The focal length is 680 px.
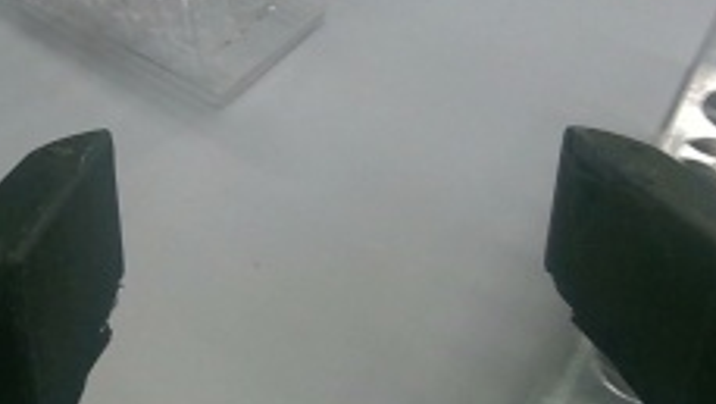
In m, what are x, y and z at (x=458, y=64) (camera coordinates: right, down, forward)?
(0.047, -0.066, 0.328)

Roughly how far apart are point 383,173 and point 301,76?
0.069 meters

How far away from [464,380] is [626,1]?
23.2cm

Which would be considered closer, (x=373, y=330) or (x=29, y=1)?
(x=373, y=330)

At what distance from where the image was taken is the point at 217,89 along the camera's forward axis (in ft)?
0.998

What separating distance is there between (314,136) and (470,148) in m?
0.067

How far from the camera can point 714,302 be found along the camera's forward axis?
77 mm

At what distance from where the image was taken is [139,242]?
257mm

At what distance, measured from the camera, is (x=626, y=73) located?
12.87 inches

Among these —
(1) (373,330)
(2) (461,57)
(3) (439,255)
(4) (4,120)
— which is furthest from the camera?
(2) (461,57)

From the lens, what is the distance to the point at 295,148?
29.0cm

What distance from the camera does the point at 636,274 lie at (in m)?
0.089

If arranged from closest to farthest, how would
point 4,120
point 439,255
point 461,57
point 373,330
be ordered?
point 373,330 → point 439,255 → point 4,120 → point 461,57

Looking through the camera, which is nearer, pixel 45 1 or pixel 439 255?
pixel 439 255

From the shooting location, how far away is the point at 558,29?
34.6 cm

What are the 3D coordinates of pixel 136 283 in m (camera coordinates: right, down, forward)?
(-0.082, 0.030, 0.246)

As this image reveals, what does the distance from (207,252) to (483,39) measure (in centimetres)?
17.6

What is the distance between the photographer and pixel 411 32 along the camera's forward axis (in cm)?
34.2

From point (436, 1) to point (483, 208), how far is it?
136 millimetres

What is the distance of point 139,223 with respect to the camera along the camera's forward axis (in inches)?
10.33

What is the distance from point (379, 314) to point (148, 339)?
8.1 cm

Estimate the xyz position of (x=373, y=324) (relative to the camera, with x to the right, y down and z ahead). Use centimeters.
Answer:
(0.5, 4.2, 24.1)

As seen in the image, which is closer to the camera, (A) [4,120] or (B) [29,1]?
(A) [4,120]
